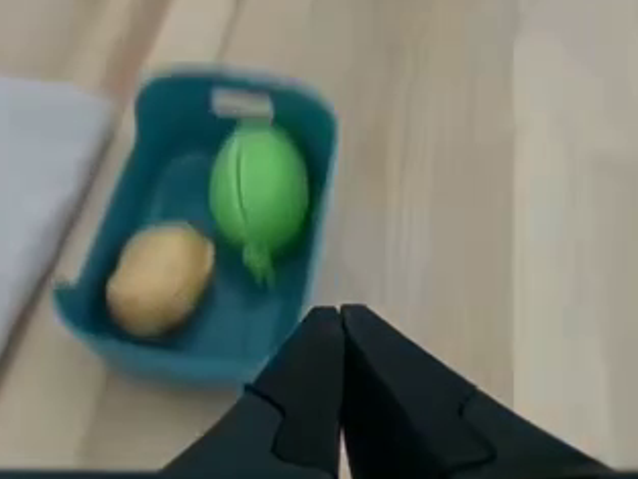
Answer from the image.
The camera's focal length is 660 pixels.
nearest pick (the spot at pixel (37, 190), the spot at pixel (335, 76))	spot at pixel (37, 190)
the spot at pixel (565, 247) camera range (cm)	36.0
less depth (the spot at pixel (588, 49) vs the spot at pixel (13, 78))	spot at pixel (13, 78)
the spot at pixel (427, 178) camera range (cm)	37.5
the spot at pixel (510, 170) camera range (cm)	38.5
